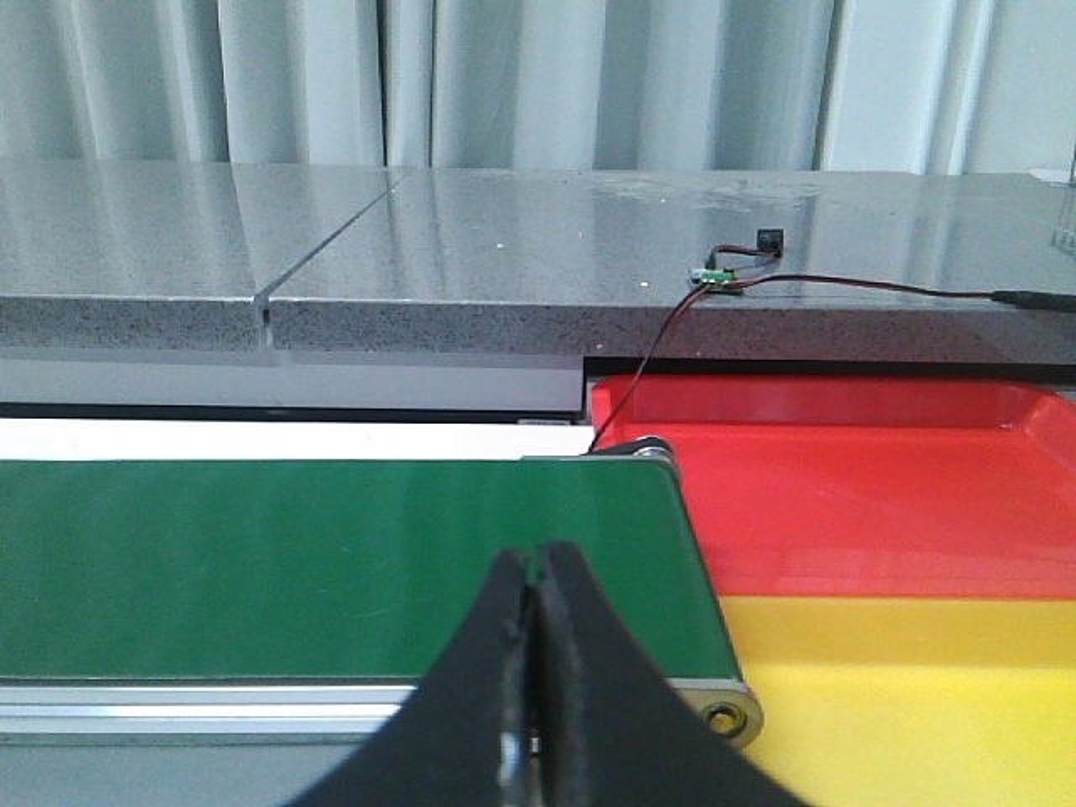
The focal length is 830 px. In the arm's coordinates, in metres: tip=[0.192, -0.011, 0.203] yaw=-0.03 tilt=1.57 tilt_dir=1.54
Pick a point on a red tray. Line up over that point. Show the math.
Red tray: at (831, 486)
Spot straight below the gripper: below the image
Offset right in the image ≈ 0.174 m
Offset up in the image ≈ 0.367 m
Image right, in the arm's axes = (cos(yaw), sin(yaw)) = (cos(-0.03), sin(-0.03)) = (1.000, -0.030)
Image up, in the arm's axes = (-sin(yaw), cos(yaw)) = (0.030, 1.000)
Move = offset right × image right + offset up × image up = 0.174 × (1.000, -0.030) + 0.367 × (0.030, 1.000) = (0.185, 0.362) m
Target = tip + move = (0.192, -0.011) + (0.185, 0.362) = (0.377, 0.351) m
Distance to move = √(0.185² + 0.362²) = 0.407 m
Lined up already (within 0.02 m)? 0.407 ≥ 0.02, so no
